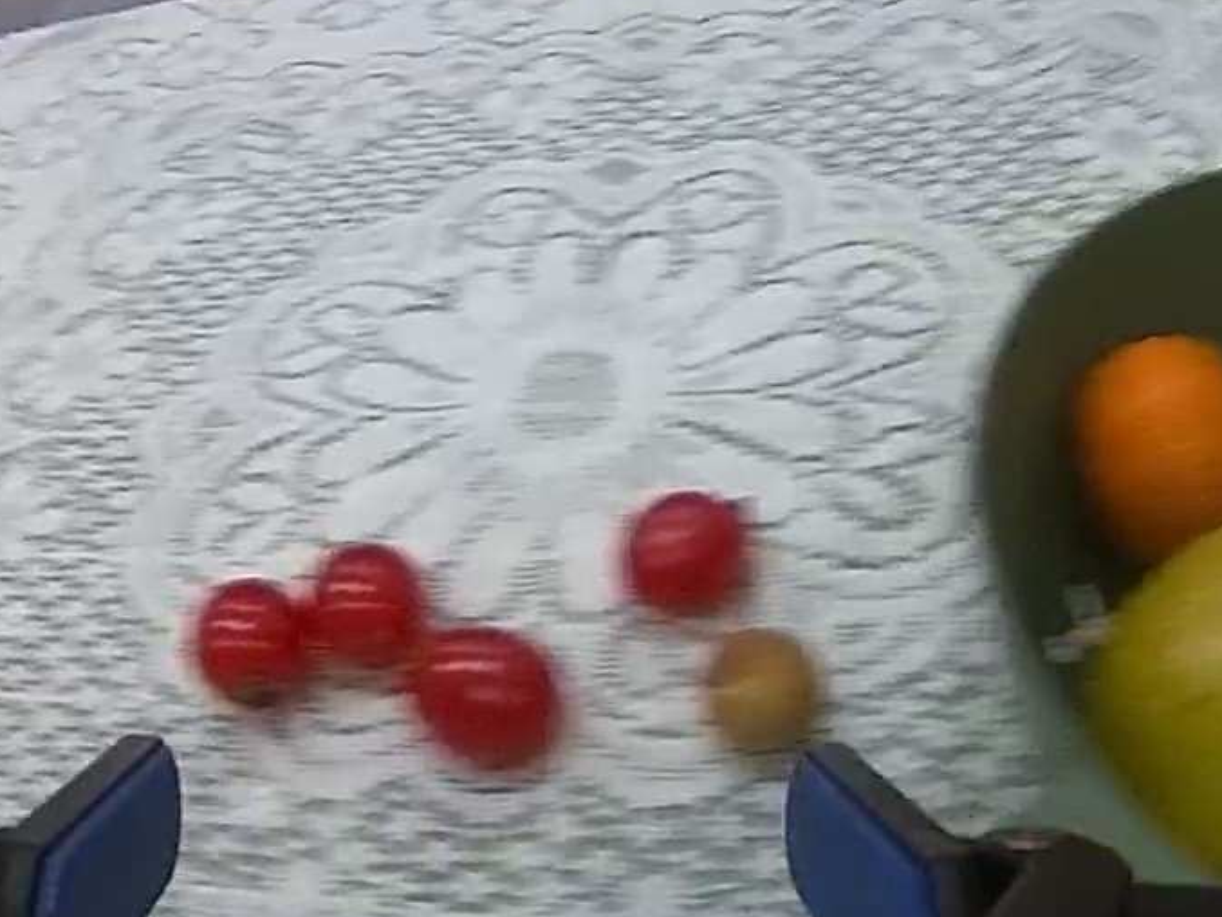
Which direction, right or left, must x grow across the image so that the red tomato located at (482, 683) gets a smaller x than the small brown fruit located at (762, 683)?
1. left
2. right
2.
If a sheet slid horizontally across the camera's lens and covered the red tomato located at (482, 683) before the small brown fruit located at (762, 683), which side did it come in from, right or left?
1. left
2. right
1.
